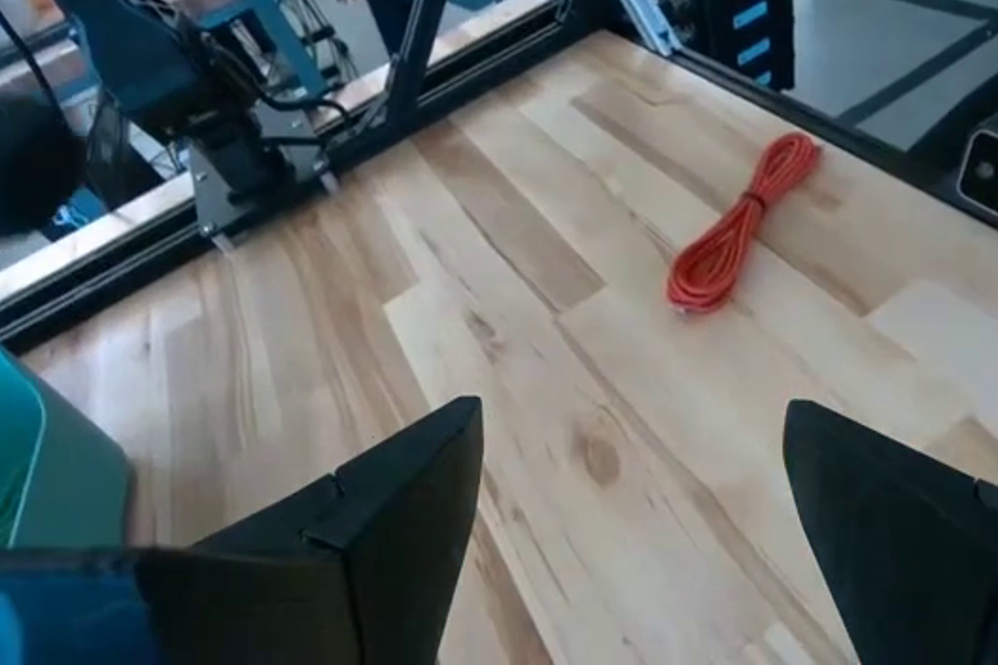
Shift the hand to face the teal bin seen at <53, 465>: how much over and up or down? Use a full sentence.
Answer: Pointing the fingers straight at the teal bin seen at <53, 465> calls for a shift of 0.304 m left and 0.127 m down.
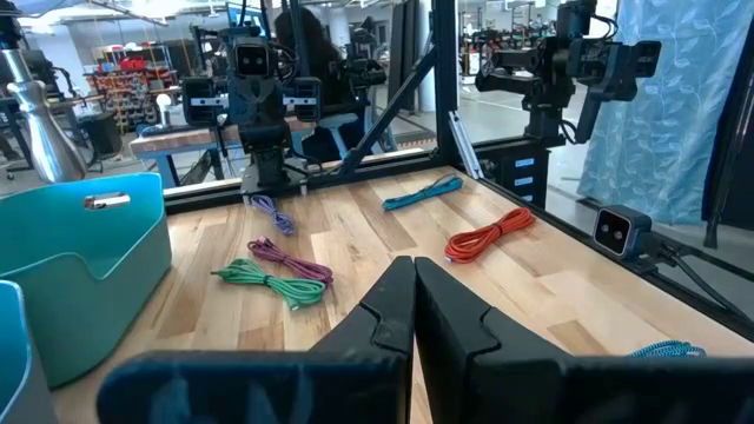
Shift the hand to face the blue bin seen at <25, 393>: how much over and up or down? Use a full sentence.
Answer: Pointing the fingers straight at the blue bin seen at <25, 393> calls for a shift of 0.226 m left and 0.125 m down.
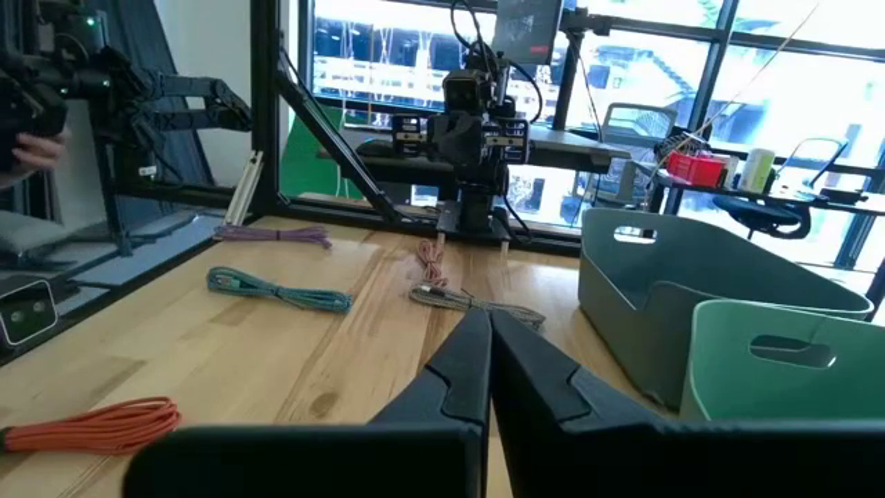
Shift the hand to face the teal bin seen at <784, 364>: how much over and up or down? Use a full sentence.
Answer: Pointing the fingers straight at the teal bin seen at <784, 364> calls for a shift of 0.242 m right and 0.144 m down.
